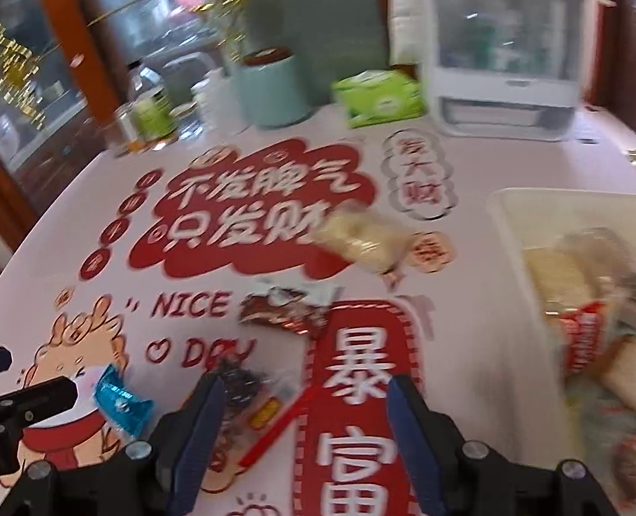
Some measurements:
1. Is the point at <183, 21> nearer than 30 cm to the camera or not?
No
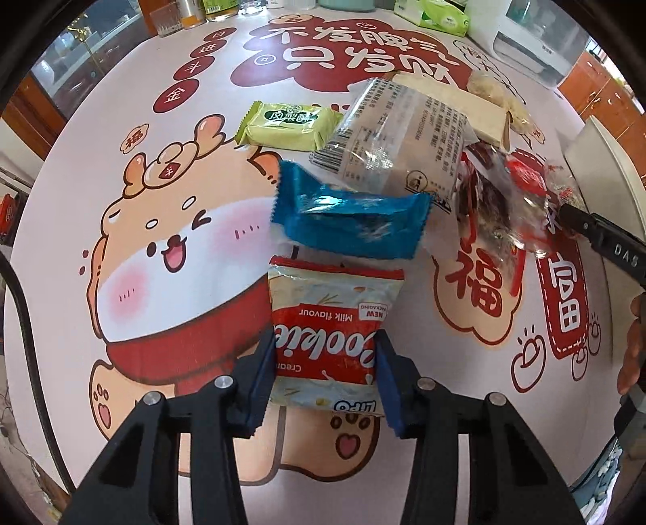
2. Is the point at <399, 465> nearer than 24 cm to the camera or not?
Yes
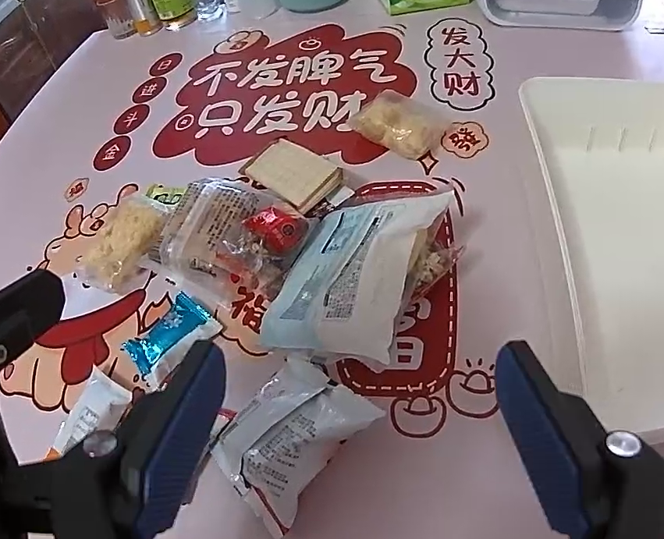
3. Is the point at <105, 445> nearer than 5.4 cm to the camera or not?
No
